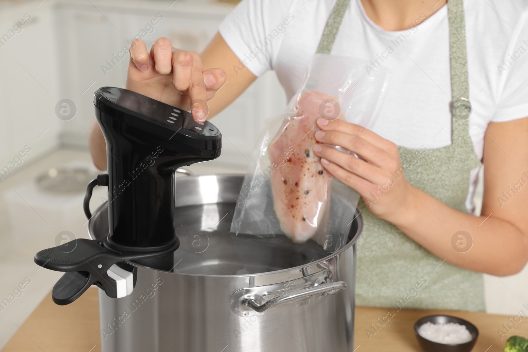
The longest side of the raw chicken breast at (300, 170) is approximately 18.5 centimeters.
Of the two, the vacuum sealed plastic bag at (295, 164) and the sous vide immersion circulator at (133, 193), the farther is the vacuum sealed plastic bag.
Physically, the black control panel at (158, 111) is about 12.8 centimeters in length.
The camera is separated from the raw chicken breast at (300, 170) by 97.8 centimeters.
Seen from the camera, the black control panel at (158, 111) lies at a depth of 81.3 centimeters.
